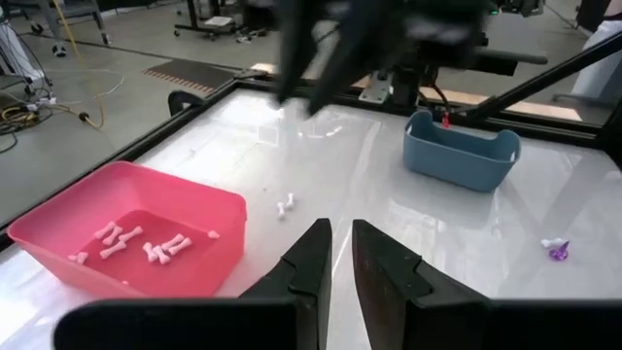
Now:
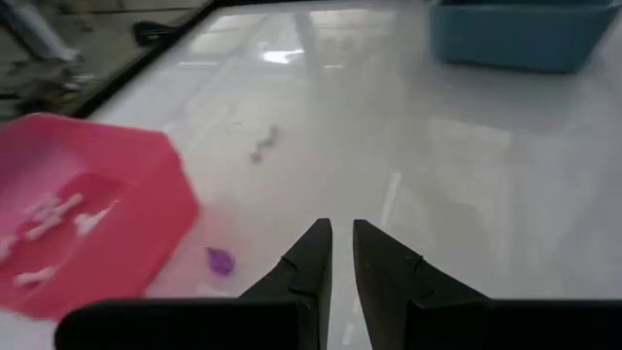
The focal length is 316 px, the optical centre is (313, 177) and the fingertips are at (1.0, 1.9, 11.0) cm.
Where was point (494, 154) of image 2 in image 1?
[436, 235]
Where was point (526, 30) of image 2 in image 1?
[461, 163]
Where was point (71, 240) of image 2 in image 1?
[138, 263]
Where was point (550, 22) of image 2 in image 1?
[475, 163]
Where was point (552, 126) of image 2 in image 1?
[474, 224]
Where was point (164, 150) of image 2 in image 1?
[238, 209]
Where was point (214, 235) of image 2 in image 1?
[255, 274]
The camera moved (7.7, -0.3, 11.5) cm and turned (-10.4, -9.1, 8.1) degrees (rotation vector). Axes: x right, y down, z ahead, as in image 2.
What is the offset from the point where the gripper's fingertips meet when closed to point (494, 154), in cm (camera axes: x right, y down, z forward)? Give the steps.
In image 1: (436, 235)
Lens distortion: small
Corrected for the turn = (436, 235) rotated by (10.4, 9.1, -8.1) degrees = (500, 157)
Shift in x = 500 - 494 = 6 px, too small to triangulate
Estimated depth ≈ 23.4 cm
Right of the camera = (x - centre x) * depth / focal length = (494 - 313) * 23.4 / 316 = 13.4 cm
Down from the camera = (y - centre y) * depth / focal length = (154 - 177) * 23.4 / 316 = -1.7 cm
From the fingertips = (right, down, depth) - fingertips = (13.4, -1.7, 23.4) - (1.0, 1.9, 11.0) = (12.4, -3.6, 12.4) cm
Is that point where the fingertips would close? no
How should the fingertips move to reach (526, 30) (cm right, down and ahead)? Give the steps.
In image 1: (461, 163)
Lens distortion: small
Corrected for the turn = (461, 163) rotated by (10.4, 9.1, -8.1) degrees = (526, 73)
Shift in y = 73 - 30 = 43 px
Pixels from centre = 73 - 177 = -104 px
Depth = (focal length * move down - pixels from centre * move ahead) / shift = (316 * (-0.3) - (-104) * 11.5) / 43 = (-94.8 - (-1196)) / 43 = 1101.2 / 43 = 25.6 cm
Right of the camera ≈ 17.5 cm
Down from the camera ≈ -12.1 cm
From the fingertips = (right, down, depth) - fingertips = (17.5, -12.1, 25.6) - (1.0, 1.9, 11.0) = (16.5, -14.0, 14.6) cm
Is that point where the fingertips would close? no
